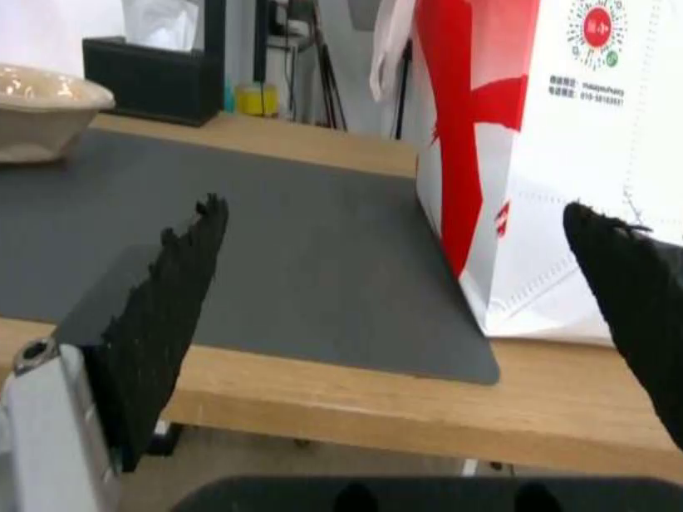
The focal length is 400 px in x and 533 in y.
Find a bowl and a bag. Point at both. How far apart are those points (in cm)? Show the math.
Bowl: at (20, 113), depth ≈ 43.9 cm
Bag: at (593, 105), depth ≈ 31.7 cm
Offset in the image plane ≈ 56.1 cm
Depth offset = 43.9 - 31.7 = 12.2 cm
Distance = √(offset in the image plane² + depth offset²) = √(56.1² + 12.2²) = 57.4 cm
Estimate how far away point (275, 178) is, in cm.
60.4
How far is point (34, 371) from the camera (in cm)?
7.0
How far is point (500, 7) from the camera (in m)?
0.32
